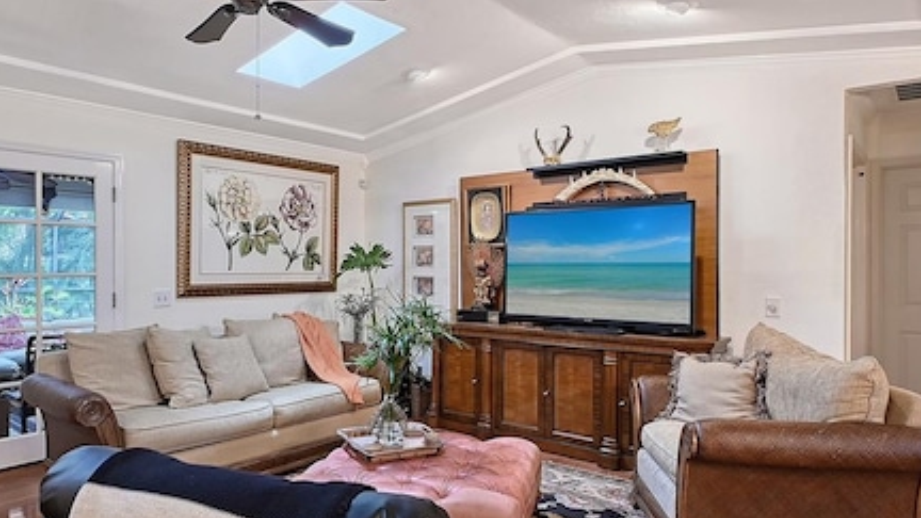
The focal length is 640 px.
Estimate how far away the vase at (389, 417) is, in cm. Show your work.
Edge pixels: (391, 393), (385, 448)
Actual size ≈ 27.2 cm
Apparent size = √((391 - 385)² + (448 - 393)²) = 55 px
Distance = focal length · actual size / apparent size = 640 · 27.2 / 55 = 316.5 cm
